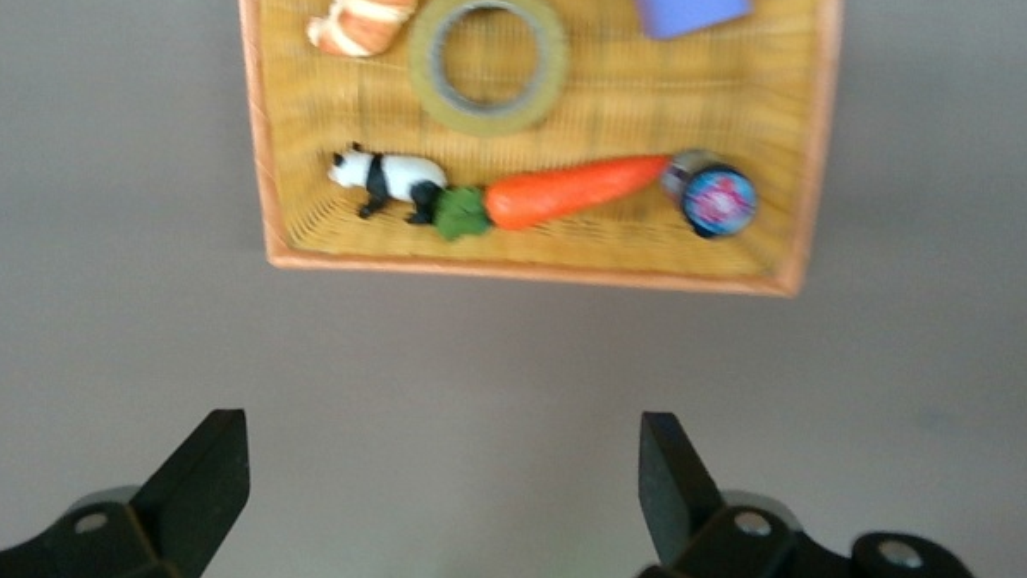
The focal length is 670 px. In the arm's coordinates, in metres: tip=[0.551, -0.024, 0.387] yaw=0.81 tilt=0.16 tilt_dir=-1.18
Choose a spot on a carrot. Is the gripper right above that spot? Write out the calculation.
Carrot: at (527, 200)
Where the gripper would land: (502, 168)
Error right in the picture ~ 0.019 m
Error up in the picture ~ -0.020 m
Picture right, in the arm's axes = (cos(yaw), sin(yaw)) = (cos(0.81), sin(0.81)) = (0.689, 0.724)
Picture up, in the arm's axes = (-sin(yaw), cos(yaw)) = (-0.724, 0.689)
Move = error right * picture right + error up * picture up = 0.019 * (0.689, 0.724) + (-0.020) * (-0.724, 0.689) = (0.028, 0.000) m
New position = tip + move = (0.551, -0.024) + (0.028, 0.000) = (0.579, -0.024) m
Distance to move = sqrt(0.028**2 + 0.000**2) = 0.028 m
Lined up (within 0.02 m)? 0.028 >= 0.02, so no
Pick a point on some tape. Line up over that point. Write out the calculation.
Tape: at (467, 116)
Where the gripper would land: (502, 168)
Error right in the picture ~ -0.023 m
Error up in the picture ~ 0.047 m
Picture right, in the arm's axes = (cos(yaw), sin(yaw)) = (cos(0.81), sin(0.81)) = (0.689, 0.724)
Picture up, in the arm's axes = (-sin(yaw), cos(yaw)) = (-0.724, 0.689)
Move = error right * picture right + error up * picture up = -0.023 * (0.689, 0.724) + 0.047 * (-0.724, 0.689) = (-0.050, 0.016) m
New position = tip + move = (0.551, -0.024) + (-0.050, 0.016) = (0.501, -0.008) m
Distance to move = sqrt((-0.050)**2 + 0.016**2) = 0.052 m
Lined up already (within 0.02 m)? 0.052 >= 0.02, so no
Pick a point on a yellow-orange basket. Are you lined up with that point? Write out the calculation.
Yellow-orange basket: at (742, 88)
Where the gripper would land: (502, 168)
Error right in the picture ~ 0.183 m
Error up in the picture ~ 0.061 m
Picture right, in the arm's axes = (cos(yaw), sin(yaw)) = (cos(0.81), sin(0.81)) = (0.689, 0.724)
Picture up, in the arm's axes = (-sin(yaw), cos(yaw)) = (-0.724, 0.689)
Move = error right * picture right + error up * picture up = 0.183 * (0.689, 0.724) + 0.061 * (-0.724, 0.689) = (0.082, 0.175) m
New position = tip + move = (0.551, -0.024) + (0.082, 0.175) = (0.633, 0.151) m
Distance to move = sqrt(0.082**2 + 0.175**2) = 0.193 m
Lined up (within 0.02 m)? 0.193 >= 0.02, so no
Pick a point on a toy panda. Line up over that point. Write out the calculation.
Toy panda: at (413, 179)
Where the gripper would land: (502, 168)
Error right in the picture ~ -0.067 m
Error up in the picture ~ -0.003 m
Picture right, in the arm's axes = (cos(yaw), sin(yaw)) = (cos(0.81), sin(0.81)) = (0.689, 0.724)
Picture up, in the arm's axes = (-sin(yaw), cos(yaw)) = (-0.724, 0.689)
Move = error right * picture right + error up * picture up = -0.067 * (0.689, 0.724) + (-0.003) * (-0.724, 0.689) = (-0.044, -0.051) m
New position = tip + move = (0.551, -0.024) + (-0.044, -0.051) = (0.507, -0.075) m
Distance to move = sqrt((-0.044)**2 + (-0.051)**2) = 0.067 m
Lined up already (within 0.02 m)? 0.067 >= 0.02, so no
